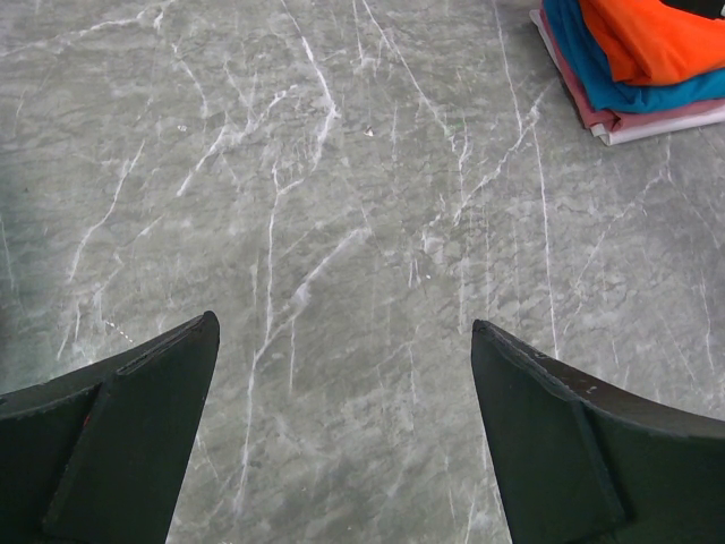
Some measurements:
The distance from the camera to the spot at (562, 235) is 489 mm.
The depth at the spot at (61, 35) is 378 mm.
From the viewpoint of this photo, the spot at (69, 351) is 303 mm away.
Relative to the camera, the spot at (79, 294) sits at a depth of 317 mm.
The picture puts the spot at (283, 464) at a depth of 324 mm.
